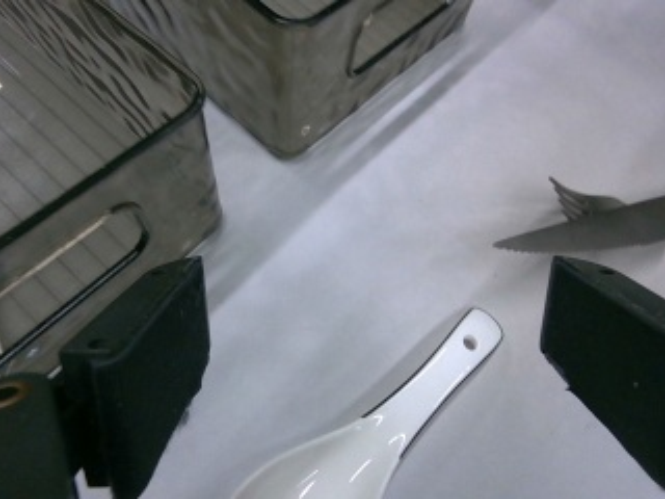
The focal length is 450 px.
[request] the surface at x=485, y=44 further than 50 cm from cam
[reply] Nope.
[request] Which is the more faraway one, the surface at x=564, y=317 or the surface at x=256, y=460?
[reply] The surface at x=256, y=460.
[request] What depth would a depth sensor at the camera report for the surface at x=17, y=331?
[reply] Approx. 16.5 cm.
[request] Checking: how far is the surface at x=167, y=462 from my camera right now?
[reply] Approx. 15.5 cm.
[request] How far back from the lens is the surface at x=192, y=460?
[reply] Approx. 15.6 cm.
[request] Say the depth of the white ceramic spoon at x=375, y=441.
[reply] Approx. 16.4 cm.
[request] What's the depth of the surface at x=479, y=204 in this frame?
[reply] Approx. 21.2 cm.
